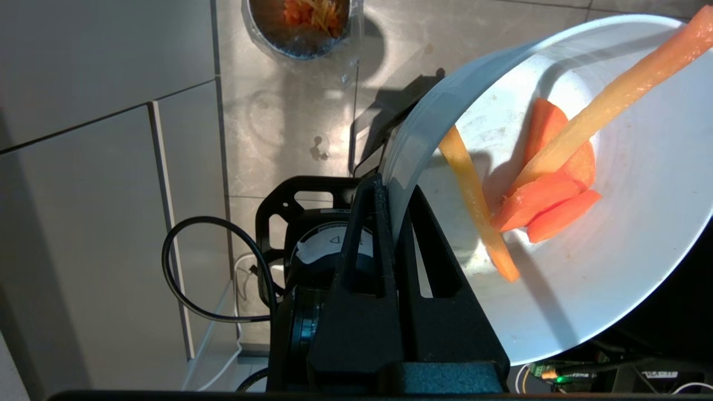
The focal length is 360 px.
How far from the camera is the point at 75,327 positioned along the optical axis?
423 mm

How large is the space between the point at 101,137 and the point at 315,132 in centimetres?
59.6

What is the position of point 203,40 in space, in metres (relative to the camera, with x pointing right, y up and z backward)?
(-0.316, 0.341, -0.756)

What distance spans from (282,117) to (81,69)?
58.5cm

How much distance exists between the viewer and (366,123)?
991 mm

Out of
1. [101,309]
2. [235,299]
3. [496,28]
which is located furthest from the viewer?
[235,299]

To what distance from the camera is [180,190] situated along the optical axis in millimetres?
703

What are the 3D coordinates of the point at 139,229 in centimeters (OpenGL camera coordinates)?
(-33.2, -3.9, -56.0)

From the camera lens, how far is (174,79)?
2.125 feet

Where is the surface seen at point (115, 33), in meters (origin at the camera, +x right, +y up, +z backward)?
(-0.307, 0.220, -0.466)

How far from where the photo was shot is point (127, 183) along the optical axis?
20.50 inches

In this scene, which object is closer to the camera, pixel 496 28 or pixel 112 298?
pixel 112 298

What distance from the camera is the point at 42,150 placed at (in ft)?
1.189

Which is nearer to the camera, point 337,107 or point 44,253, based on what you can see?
point 44,253

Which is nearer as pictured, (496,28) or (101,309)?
(101,309)

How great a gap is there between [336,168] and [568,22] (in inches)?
27.55

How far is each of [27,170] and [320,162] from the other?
736 mm

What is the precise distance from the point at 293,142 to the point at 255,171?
14.4cm

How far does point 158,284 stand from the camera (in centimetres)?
63.1

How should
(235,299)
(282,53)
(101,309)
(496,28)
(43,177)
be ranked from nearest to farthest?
(43,177), (101,309), (282,53), (496,28), (235,299)

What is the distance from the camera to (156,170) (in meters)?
0.602

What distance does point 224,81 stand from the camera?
0.928 meters

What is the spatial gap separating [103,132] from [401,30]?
69.3cm
